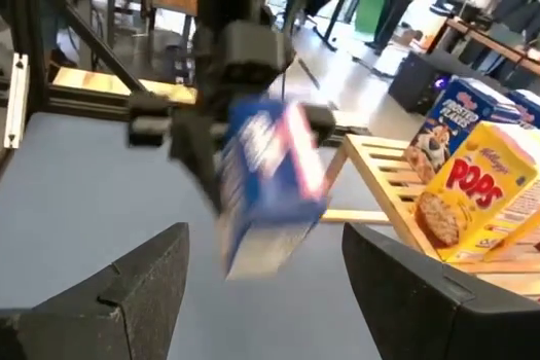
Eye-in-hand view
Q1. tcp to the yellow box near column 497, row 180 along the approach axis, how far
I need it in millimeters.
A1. 167 millimeters

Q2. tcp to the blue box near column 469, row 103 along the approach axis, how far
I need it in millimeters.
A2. 285 millimeters

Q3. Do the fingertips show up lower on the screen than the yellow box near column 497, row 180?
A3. yes

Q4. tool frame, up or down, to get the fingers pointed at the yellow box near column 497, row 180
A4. down

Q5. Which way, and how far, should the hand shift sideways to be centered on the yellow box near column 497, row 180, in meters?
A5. 0.205 meters right

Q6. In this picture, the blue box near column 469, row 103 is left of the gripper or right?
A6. right

